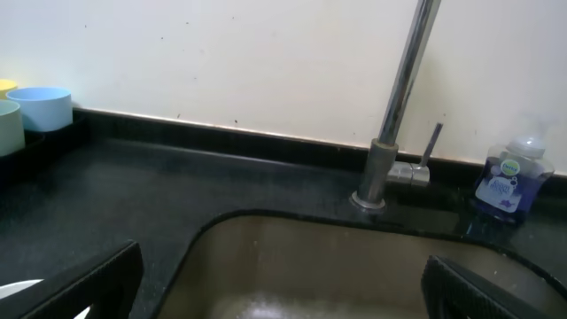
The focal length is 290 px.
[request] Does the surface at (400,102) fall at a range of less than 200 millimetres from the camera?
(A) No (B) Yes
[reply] (A)
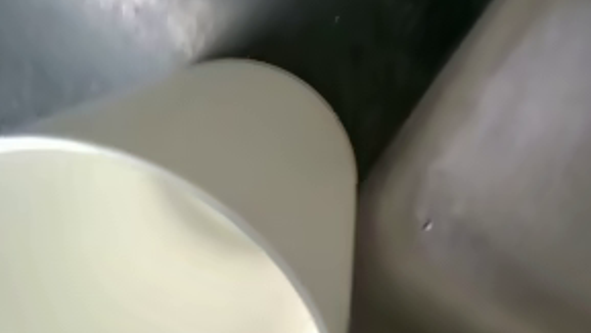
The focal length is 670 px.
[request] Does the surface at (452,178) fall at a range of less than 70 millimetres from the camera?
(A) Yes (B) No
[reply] (B)
